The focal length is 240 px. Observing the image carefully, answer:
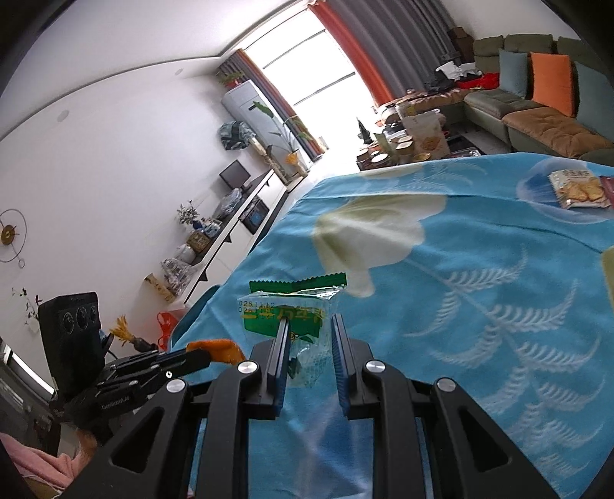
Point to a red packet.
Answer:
(608, 189)

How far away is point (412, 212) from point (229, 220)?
2067 millimetres

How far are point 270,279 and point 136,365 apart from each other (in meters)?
0.183

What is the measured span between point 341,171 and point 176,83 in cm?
254.2

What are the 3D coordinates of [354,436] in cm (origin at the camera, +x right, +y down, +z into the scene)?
(2.6, 9.8, 10.8)

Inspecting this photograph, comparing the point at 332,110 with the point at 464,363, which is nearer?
the point at 464,363

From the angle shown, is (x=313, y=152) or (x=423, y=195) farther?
(x=313, y=152)

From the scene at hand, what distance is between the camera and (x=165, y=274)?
5.441 ft

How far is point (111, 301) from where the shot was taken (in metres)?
1.283

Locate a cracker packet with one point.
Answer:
(575, 188)

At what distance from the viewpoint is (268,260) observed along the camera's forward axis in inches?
12.29

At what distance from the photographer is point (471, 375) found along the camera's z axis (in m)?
0.093

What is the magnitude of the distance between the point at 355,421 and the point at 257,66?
12.834 feet

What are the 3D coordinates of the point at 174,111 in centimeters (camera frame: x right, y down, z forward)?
(-159.5, -183.5, 200.5)

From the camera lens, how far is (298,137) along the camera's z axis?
315.5cm

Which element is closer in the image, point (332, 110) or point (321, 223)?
point (321, 223)

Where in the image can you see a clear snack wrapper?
[291, 310]

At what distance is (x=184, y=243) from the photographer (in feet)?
6.334

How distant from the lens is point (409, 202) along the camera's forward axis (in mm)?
224

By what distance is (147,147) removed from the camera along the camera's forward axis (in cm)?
170.4
